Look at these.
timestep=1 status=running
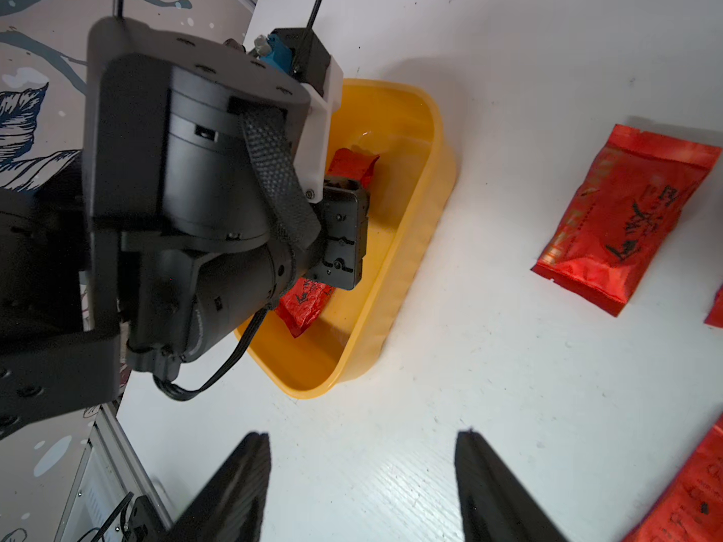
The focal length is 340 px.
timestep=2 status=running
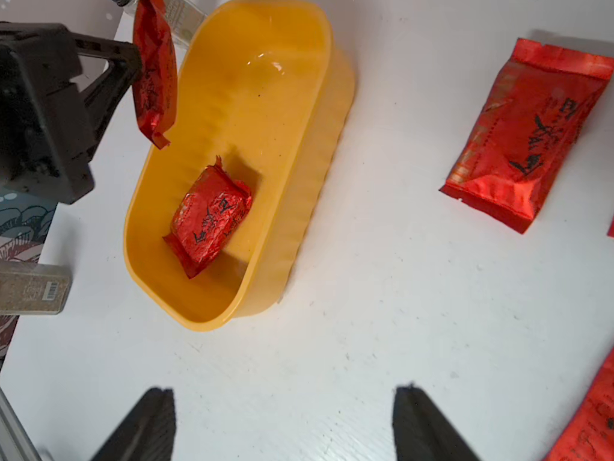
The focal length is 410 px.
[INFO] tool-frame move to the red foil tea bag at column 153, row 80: 3.3 in left, 0.9 in up, 7.7 in forward.
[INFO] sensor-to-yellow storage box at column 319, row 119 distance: 11.5 in.
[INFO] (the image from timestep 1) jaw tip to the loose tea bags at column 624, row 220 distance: 8.1 in.
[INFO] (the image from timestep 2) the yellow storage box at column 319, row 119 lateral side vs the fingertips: Right.
